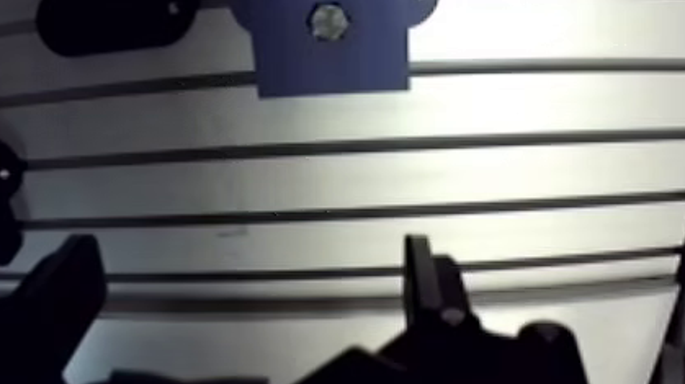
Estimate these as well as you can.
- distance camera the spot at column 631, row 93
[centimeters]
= 37.0
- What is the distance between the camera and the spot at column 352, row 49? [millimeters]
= 292
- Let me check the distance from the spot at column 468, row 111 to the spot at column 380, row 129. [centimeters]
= 5.6
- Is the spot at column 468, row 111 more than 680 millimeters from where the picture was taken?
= No
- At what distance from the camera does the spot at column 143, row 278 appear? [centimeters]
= 46.0
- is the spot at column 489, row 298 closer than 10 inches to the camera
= No
